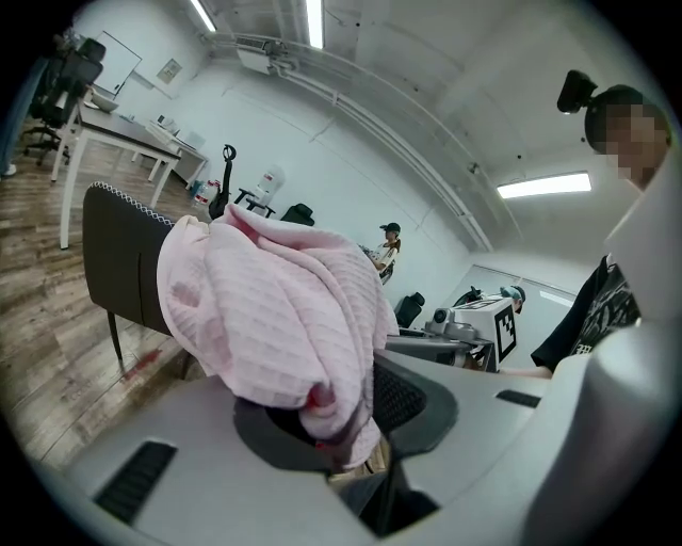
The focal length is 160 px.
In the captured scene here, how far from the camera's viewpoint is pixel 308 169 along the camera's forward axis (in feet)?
7.834

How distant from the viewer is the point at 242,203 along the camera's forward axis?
2032 mm

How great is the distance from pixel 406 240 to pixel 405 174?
1.218 m

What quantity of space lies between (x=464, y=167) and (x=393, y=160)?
119.8 cm

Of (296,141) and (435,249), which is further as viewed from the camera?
(435,249)

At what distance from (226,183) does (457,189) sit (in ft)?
11.211

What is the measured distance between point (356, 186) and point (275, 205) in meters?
1.394

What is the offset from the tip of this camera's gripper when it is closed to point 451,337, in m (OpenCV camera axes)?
(0.111, 0.017, 0.037)

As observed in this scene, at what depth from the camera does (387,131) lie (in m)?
1.901

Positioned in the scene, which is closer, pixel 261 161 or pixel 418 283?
pixel 261 161

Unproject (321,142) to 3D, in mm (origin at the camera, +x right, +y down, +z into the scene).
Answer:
(-330, -2235, 2305)

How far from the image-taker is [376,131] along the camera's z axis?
1.991 meters

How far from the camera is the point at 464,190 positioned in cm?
224.6

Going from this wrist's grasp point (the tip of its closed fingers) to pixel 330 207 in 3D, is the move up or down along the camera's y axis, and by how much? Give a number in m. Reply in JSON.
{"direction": "up", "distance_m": 1.141}

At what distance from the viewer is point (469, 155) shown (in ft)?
5.271

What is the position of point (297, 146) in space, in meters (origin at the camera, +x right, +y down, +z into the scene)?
(-0.726, -2.150, 2.283)

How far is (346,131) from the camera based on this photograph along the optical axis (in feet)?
7.535

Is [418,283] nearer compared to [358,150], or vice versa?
[358,150]

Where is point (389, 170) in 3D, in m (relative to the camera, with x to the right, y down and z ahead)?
(0.863, -1.816, 2.499)

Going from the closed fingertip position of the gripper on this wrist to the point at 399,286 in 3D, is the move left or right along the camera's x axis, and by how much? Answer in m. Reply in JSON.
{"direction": "right", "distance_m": 1.095}

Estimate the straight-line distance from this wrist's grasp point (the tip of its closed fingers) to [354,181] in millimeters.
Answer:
2878

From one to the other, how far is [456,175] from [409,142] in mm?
987

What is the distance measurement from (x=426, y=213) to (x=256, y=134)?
343.3 centimetres

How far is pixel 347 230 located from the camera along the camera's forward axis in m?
2.666

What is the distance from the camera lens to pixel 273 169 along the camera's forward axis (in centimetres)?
228.4
